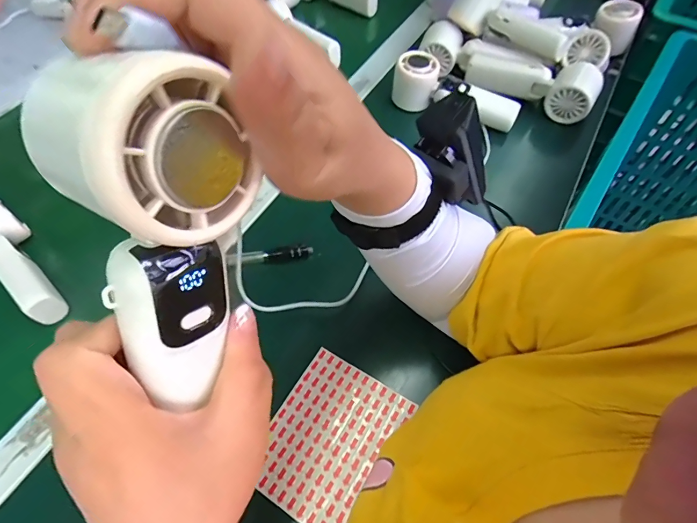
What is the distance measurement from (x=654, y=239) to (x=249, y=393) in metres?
0.216

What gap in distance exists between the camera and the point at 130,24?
109mm

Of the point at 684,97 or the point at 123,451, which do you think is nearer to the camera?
the point at 123,451

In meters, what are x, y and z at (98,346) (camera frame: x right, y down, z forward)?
(-0.089, 0.030, 0.140)

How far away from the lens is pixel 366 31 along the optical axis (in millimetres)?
720

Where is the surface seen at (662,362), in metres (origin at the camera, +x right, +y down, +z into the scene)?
(0.143, 0.046, 0.179)

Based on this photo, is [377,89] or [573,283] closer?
[573,283]

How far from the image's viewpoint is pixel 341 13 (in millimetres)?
727

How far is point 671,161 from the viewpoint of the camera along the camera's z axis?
64.4 cm

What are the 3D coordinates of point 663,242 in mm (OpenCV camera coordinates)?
(160, -10, 199)

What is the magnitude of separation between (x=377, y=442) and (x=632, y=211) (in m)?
0.694

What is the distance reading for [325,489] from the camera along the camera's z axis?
30.2 cm

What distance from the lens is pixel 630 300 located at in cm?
19.6

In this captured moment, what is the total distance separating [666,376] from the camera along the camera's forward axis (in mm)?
176

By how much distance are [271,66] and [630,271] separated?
0.671 ft

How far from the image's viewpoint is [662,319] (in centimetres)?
18.2

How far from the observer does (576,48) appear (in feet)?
1.645

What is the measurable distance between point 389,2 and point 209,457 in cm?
135.8

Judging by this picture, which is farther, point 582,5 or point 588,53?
point 582,5

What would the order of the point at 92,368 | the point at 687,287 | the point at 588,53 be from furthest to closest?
1. the point at 588,53
2. the point at 687,287
3. the point at 92,368

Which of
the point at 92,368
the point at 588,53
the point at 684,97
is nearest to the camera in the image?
the point at 92,368

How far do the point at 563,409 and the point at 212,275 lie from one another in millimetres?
178
